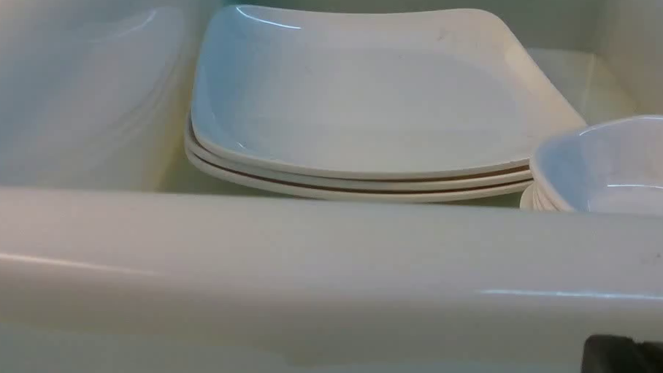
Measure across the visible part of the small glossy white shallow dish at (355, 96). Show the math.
Physical size: about 23.5 cm
Edges: (194, 91), (563, 97)
Size in pixels = sqrt((563 - 194)^2 + (97 - 91)^2) = 369 px
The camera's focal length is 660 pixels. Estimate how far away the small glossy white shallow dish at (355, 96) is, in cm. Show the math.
Distance = focal length * physical size / size in pixels = 660 * 23.5 / 369 = 42.0 cm
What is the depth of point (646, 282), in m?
0.123
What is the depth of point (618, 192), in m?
0.336
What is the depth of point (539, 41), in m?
0.583
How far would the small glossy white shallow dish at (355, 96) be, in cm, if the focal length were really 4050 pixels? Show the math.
Distance = focal length * physical size / size in pixels = 4050 * 23.5 / 369 = 257.9 cm
